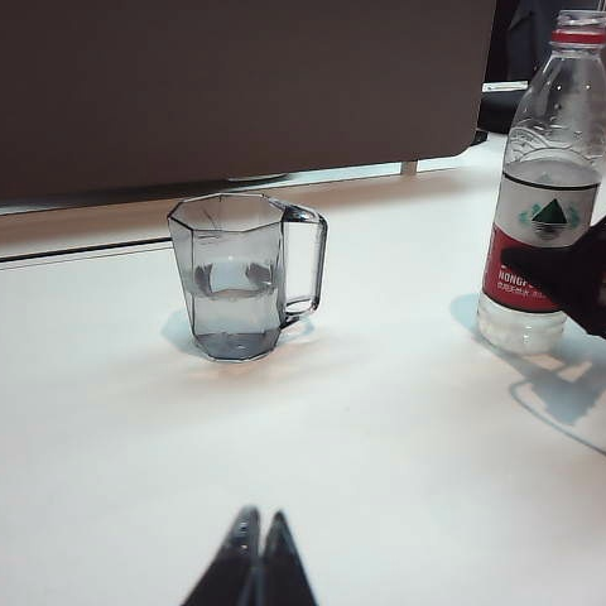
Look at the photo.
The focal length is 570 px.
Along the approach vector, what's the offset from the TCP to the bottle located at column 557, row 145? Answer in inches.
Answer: 12.0in
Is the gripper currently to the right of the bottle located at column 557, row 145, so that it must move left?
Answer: no
